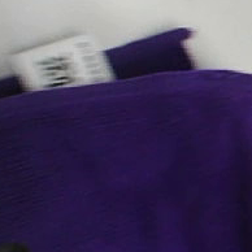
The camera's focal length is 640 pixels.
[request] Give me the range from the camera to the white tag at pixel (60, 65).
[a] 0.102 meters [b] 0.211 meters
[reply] [b] 0.211 meters
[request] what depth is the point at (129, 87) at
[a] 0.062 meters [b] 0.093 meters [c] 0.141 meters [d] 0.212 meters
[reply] [d] 0.212 meters
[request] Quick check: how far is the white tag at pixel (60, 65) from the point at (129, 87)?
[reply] 0.023 meters
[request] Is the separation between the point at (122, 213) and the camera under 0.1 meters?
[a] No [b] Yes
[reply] [a] No
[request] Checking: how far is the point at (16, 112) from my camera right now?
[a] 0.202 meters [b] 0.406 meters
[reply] [a] 0.202 meters
